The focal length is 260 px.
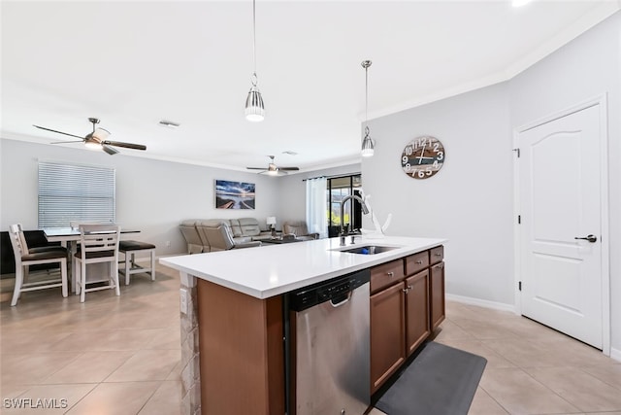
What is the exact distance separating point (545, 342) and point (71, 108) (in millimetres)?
5967

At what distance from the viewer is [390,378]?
1806 mm

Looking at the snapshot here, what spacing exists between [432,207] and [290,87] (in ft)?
7.60

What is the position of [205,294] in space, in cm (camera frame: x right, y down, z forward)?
(-52, 43, 130)

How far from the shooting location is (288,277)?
1.13 m

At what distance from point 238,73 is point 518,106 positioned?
300cm

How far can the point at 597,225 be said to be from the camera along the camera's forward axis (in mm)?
2156

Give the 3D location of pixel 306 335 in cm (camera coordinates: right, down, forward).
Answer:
(-2, 54, 111)

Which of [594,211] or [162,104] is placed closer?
[594,211]

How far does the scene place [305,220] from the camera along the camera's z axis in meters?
8.34

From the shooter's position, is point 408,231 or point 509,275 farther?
point 408,231

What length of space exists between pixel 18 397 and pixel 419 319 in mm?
2719

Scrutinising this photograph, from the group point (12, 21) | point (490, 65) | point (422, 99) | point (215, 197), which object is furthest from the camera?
point (215, 197)

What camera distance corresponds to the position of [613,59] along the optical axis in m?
2.01

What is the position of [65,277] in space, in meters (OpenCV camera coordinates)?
(-3.32, 0.95, 3.58)

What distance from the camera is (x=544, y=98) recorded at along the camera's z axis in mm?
2559

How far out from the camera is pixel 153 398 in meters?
1.63

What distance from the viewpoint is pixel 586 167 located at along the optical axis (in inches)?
87.9

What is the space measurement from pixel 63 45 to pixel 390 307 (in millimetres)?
3385

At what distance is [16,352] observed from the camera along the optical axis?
215cm

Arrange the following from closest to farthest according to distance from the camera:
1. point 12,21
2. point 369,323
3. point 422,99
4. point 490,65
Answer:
1. point 369,323
2. point 12,21
3. point 490,65
4. point 422,99

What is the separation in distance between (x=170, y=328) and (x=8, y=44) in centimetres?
287
